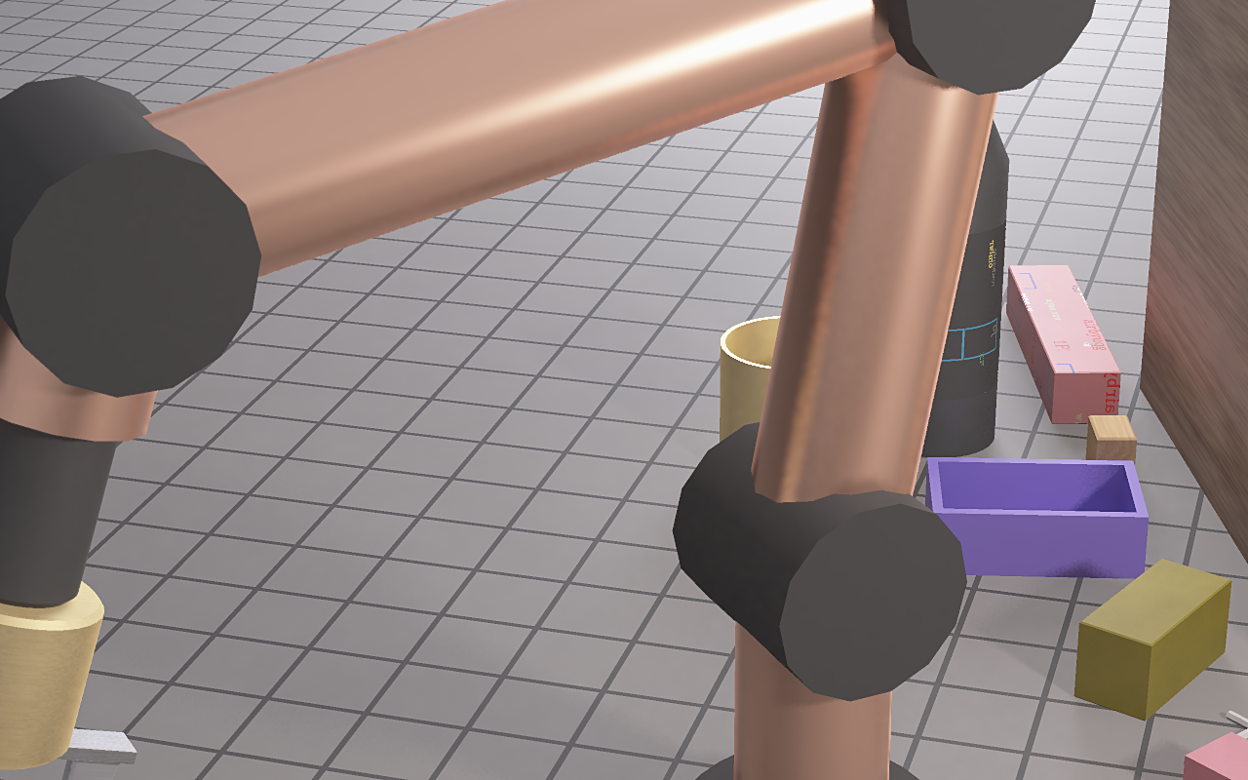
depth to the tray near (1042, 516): 1.48 metres.
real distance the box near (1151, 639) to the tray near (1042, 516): 0.16 metres.
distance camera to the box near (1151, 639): 1.34 metres.
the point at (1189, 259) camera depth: 1.61 metres.
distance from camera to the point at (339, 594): 1.48 metres.
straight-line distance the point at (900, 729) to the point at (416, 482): 0.41 metres.
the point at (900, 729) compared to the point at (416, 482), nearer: The point at (900, 729).
